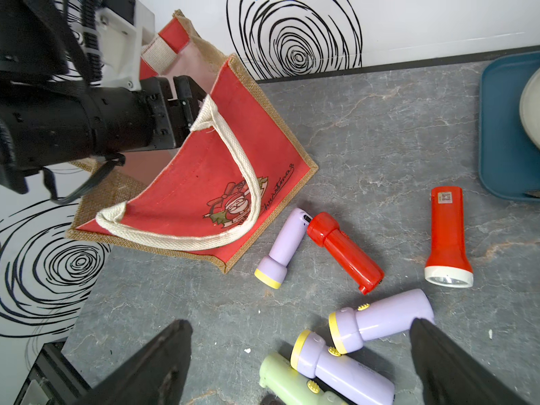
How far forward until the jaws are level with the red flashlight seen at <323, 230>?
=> 8.5in.
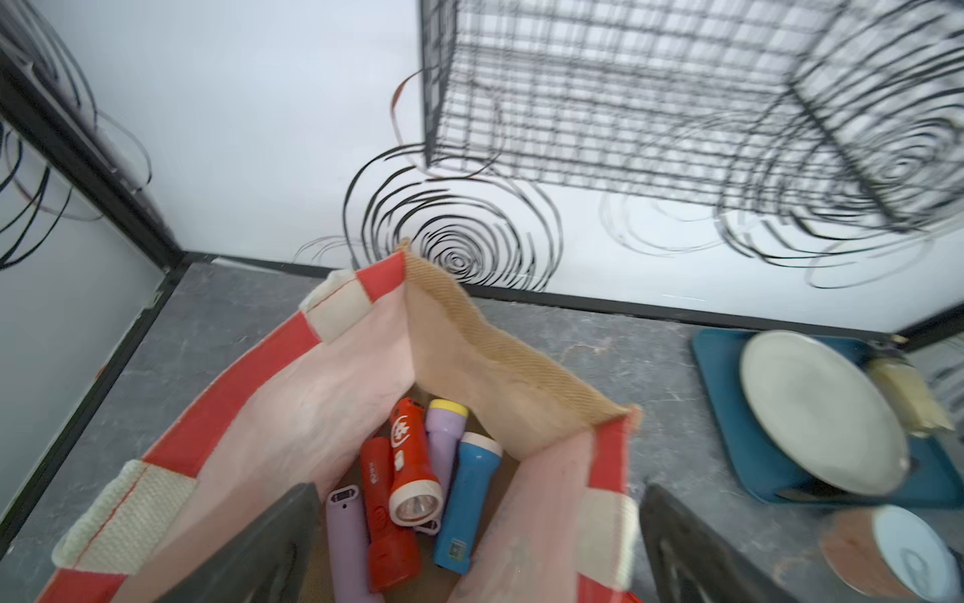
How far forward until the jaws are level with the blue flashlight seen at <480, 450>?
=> 7.3in.
